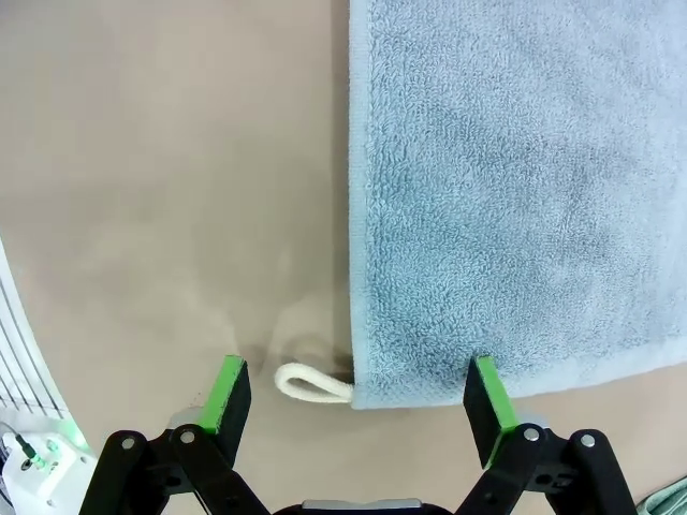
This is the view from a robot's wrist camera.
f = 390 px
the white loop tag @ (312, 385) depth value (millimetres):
154
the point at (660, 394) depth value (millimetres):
171
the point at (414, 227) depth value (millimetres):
129
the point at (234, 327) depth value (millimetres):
143
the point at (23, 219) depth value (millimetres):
123
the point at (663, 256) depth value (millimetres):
135
